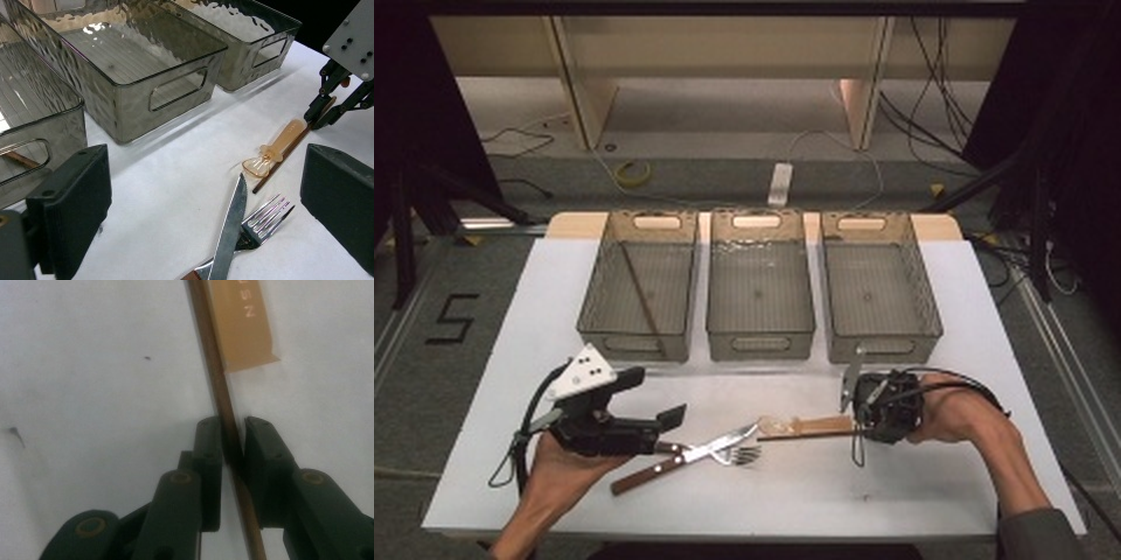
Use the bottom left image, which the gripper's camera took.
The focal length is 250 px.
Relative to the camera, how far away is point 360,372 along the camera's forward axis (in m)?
0.103

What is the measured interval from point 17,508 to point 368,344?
166mm

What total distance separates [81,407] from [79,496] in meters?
0.039

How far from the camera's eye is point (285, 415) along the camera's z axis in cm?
10.7

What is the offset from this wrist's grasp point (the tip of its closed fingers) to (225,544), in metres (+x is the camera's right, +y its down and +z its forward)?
(-0.001, 0.052, 0.007)

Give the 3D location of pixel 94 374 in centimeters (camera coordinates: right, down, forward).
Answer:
(-3.7, -1.8, 10.5)

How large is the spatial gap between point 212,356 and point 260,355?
0.020 meters

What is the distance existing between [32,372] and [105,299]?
41 mm

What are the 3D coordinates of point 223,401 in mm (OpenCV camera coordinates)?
(15, -7, 104)

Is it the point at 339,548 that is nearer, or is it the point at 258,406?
the point at 339,548

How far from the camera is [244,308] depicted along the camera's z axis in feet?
0.318

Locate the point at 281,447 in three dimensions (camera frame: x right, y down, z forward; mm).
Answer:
(28, 8, 73)

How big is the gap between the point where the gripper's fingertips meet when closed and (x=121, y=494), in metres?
0.055

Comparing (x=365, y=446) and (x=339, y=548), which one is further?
(x=365, y=446)

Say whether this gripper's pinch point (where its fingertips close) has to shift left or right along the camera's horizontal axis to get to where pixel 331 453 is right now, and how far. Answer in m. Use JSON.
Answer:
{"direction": "right", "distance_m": 0.047}

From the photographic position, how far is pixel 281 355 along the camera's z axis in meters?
0.102

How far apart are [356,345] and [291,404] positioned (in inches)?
1.43

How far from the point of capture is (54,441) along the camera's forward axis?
11.0cm

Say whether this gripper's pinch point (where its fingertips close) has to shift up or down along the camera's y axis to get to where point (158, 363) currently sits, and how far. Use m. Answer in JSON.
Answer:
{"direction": "up", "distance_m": 0.029}

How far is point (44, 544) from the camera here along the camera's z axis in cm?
12.0

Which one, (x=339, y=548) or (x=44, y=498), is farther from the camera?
(x=44, y=498)

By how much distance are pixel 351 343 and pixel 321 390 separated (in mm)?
23

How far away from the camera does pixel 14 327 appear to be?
0.333 feet

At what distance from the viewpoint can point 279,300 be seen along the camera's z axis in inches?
3.85

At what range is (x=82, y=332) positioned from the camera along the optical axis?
0.101 meters
